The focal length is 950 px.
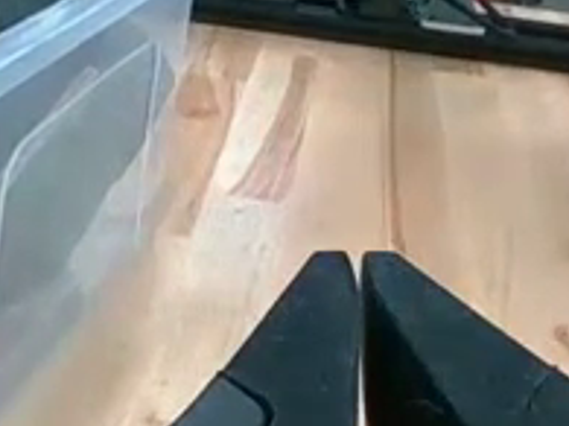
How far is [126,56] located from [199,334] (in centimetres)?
11.8

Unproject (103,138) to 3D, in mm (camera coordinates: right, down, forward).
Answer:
(-67, -28, 353)

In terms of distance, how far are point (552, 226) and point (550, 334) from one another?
0.105 meters

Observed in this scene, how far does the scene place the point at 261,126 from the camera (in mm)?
586

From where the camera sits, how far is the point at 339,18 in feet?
2.462

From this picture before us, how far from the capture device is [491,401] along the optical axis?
7.1 cm

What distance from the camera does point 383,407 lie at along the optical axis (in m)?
0.091

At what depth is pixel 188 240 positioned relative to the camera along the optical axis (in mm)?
455

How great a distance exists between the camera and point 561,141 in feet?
2.021

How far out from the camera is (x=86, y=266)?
382mm

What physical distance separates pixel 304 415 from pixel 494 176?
506 millimetres

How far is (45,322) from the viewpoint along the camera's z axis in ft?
1.158

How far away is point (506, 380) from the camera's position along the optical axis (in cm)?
7.4

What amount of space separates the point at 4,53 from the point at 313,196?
0.290 m

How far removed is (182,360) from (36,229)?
0.091 m

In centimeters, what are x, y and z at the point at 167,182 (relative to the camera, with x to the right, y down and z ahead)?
(-6.2, -1.7, 50.4)

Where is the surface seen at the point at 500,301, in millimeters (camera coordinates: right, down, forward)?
(99, 40, 440)
